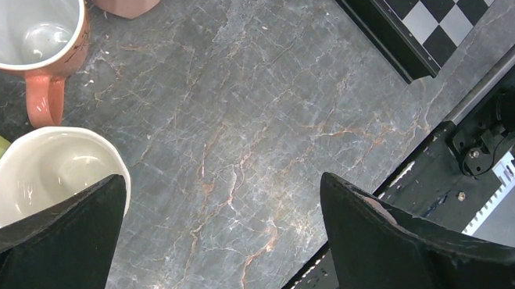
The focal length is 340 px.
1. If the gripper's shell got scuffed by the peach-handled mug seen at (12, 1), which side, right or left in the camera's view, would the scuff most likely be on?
Left
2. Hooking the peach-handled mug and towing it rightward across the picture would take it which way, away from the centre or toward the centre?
Toward the centre
